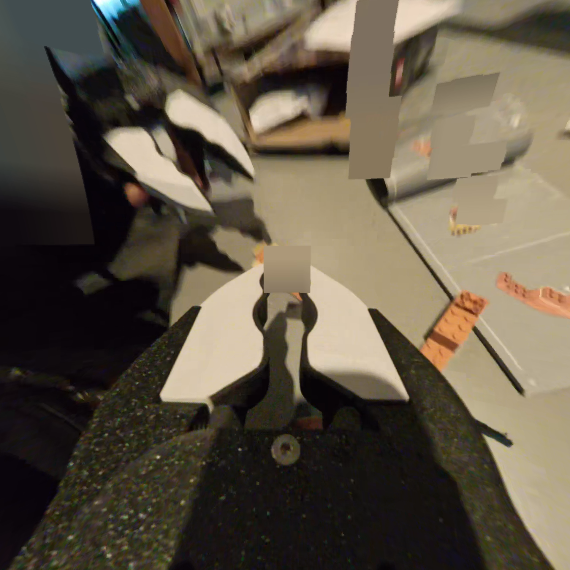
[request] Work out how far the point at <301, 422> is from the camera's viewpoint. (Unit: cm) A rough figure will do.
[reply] 16 cm
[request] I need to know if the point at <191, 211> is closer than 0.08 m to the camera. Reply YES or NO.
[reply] NO
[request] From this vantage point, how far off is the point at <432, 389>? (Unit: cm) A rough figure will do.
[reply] 7 cm
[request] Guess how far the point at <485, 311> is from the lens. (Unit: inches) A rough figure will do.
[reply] 7 in
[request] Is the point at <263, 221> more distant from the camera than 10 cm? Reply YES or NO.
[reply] YES
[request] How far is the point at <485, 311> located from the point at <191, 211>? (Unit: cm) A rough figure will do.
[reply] 22 cm
